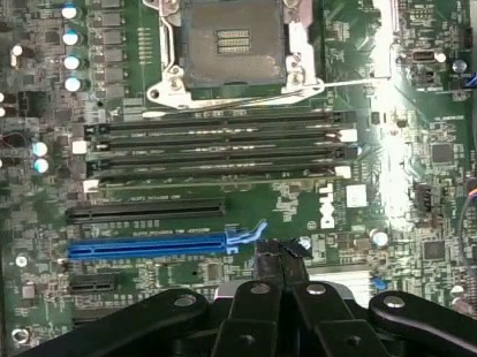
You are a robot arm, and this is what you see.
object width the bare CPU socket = 0.059 metres
